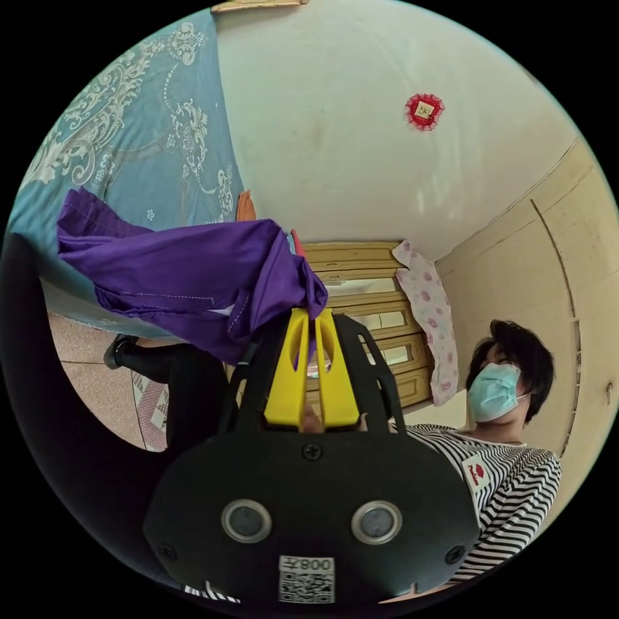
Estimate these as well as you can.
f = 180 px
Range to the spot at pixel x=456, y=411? Roughly 79.5 in from the viewpoint.
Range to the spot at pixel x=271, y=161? Roughly 47.0 in from the viewpoint.
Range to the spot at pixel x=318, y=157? Roughly 47.9 in from the viewpoint.
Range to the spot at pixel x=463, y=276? Roughly 111.4 in from the viewpoint.
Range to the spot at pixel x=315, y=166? Roughly 51.2 in from the viewpoint.
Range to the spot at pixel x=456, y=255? Roughly 116.2 in from the viewpoint.
